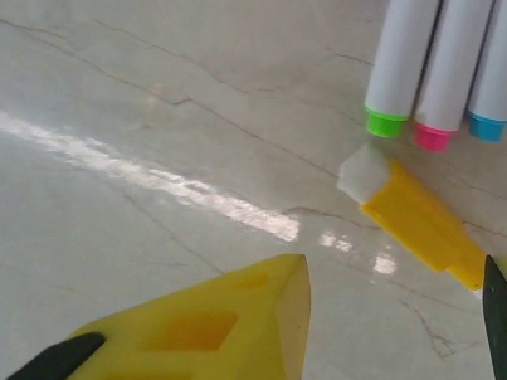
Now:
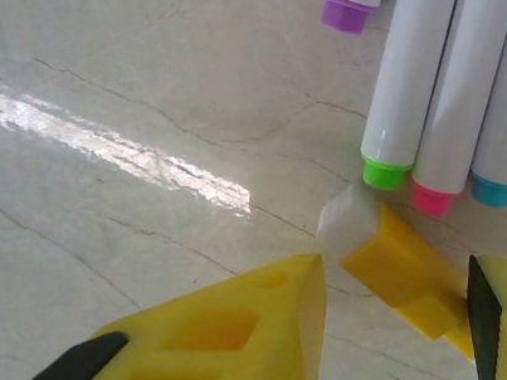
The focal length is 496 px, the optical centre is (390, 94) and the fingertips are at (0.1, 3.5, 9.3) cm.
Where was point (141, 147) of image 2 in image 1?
[183, 97]
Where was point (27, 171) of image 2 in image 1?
[82, 120]
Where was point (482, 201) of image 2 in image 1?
[477, 136]
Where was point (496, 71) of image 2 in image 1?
[487, 21]
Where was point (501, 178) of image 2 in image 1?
[493, 114]
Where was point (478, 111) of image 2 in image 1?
[472, 58]
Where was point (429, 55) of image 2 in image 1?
[425, 16]
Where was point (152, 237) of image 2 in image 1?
[191, 177]
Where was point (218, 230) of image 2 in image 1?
[249, 171]
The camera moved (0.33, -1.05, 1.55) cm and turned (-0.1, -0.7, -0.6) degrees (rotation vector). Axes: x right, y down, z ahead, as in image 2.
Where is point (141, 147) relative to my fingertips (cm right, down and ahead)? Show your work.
In image 1: (183, 97)
Lens distortion: small
With the camera's turn undone = (183, 97) rotated by (0.1, 0.7, 0.6) degrees = (190, 94)
Disparity in y = 94 − 147 = -53 px
Pixels from centre = 94 − 94 = 0 px
Depth = (focal length × move down − pixels from centre × move ahead) ÷ disparity = (496 × (-1.05) − 0 × 1.55) ÷ (-53) = (-520.8 − 0) ÷ (-53) = -520.8 ÷ (-53) = 9.8 cm
Right of the camera = (x − centre x) × depth ÷ focal length = (141 − 390) × 9.8 ÷ 496 = -4.9 cm
Down from the camera = (y − centre y) × depth ÷ focal length = (147 − 94) × 9.8 ÷ 496 = 1.0 cm
From the fingertips = (right, down, depth) − fingertips = (-4.9, 1.0, 9.8) − (0.1, 3.5, 9.3) = (-5.0, -2.5, 0.5) cm
Would closing now pinch that exact spot? no
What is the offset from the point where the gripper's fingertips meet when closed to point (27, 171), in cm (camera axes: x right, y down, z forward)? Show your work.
In image 1: (82, 120)
Lens distortion: small
With the camera's turn undone = (82, 120) rotated by (0.1, 0.7, 0.6) degrees = (90, 116)
Disparity in x = 90 − 27 = 63 px
Pixels from centre = 90 − 390 = -300 px
Depth = (focal length × move right − pixels from centre × move ahead) ÷ disparity = (496 × 0.33 − (-300) × 1.55) ÷ 63 = (163.68 − (-465)) ÷ 63 = 628.68 ÷ 63 = 10.0 cm
Right of the camera = (x − centre x) × depth ÷ focal length = (27 − 390) × 10.0 ÷ 496 = -7.3 cm
Down from the camera = (y − centre y) × depth ÷ focal length = (171 − 94) × 10.0 ÷ 496 = 1.6 cm
From the fingertips = (right, down, depth) − fingertips = (-7.3, 1.6, 10.0) − (0.1, 3.5, 9.3) = (-7.4, -1.9, 0.7) cm
Would closing now pinch that exact spot? no
